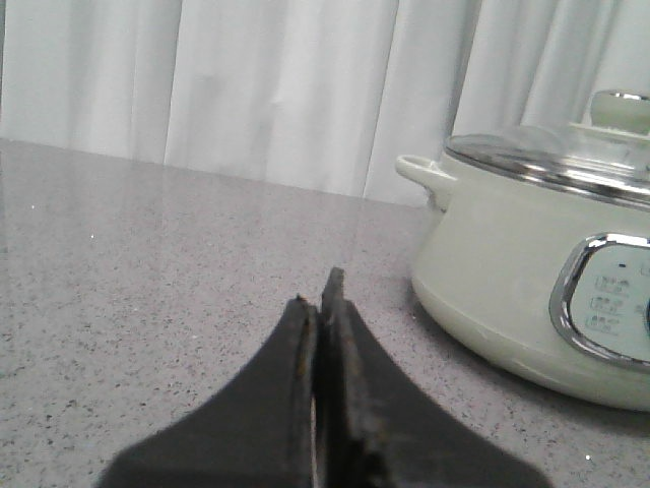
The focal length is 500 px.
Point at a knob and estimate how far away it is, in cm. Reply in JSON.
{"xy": [620, 111], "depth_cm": 35.1}
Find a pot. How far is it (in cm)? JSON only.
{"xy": [538, 276], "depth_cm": 29.6}
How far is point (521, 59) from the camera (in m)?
0.736
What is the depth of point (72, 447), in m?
0.220
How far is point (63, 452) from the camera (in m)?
0.216
